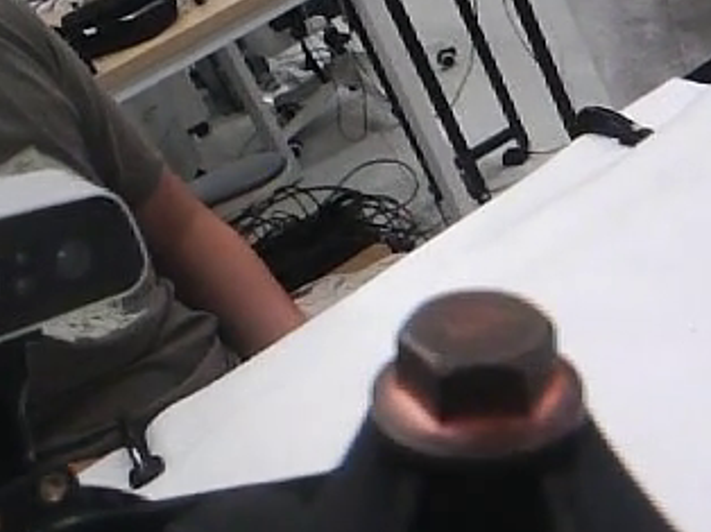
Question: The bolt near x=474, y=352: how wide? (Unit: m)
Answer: 0.015 m

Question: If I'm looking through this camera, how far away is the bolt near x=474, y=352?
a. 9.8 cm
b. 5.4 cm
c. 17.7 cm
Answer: a

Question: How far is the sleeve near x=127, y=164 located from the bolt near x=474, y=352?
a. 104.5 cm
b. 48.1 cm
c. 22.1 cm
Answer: a

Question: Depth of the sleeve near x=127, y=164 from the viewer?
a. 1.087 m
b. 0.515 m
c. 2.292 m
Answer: a

